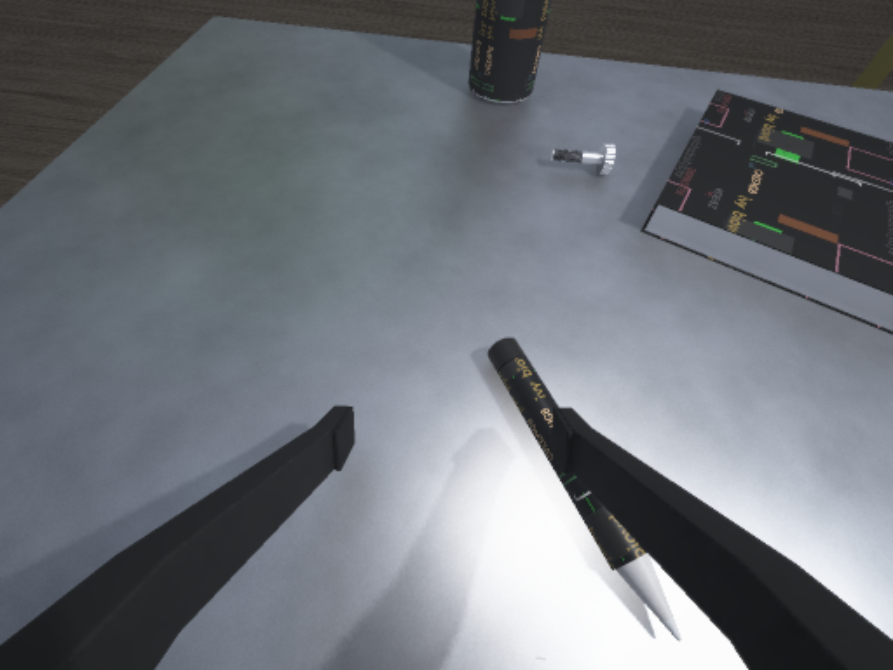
by how far is the bolt above or below the gripper axis in the wrist cam image Answer: 120 millimetres up
teleop check: sideways distance from claw to the bolt? Answer: 90 millimetres to the right
Please report the distance between the fingertips and the book. Answer: 245 millimetres
How far is the marker from where the picture was taken? Answer: 156 millimetres
